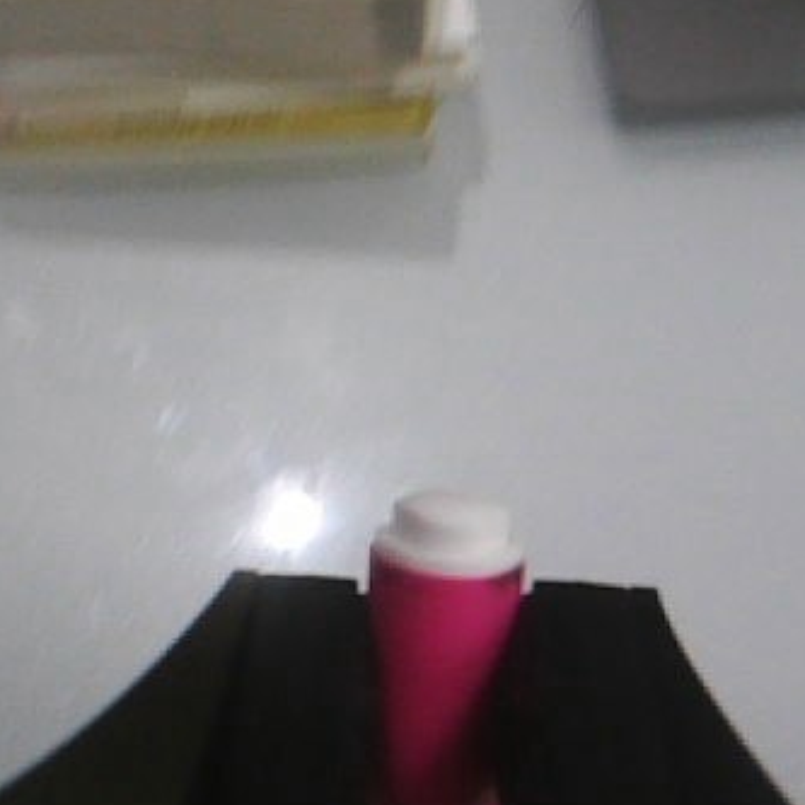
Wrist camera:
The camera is 0.30 m above the table.
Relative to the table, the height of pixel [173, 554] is 0.00 m.
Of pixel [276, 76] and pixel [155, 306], pixel [276, 76] is higher.
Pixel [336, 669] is 0.20 m above the table.
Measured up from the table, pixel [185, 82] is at 0.03 m.
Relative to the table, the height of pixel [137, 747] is 0.21 m.
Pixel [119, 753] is 0.21 m above the table.
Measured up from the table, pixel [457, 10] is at 0.04 m.
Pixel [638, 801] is 0.21 m above the table.
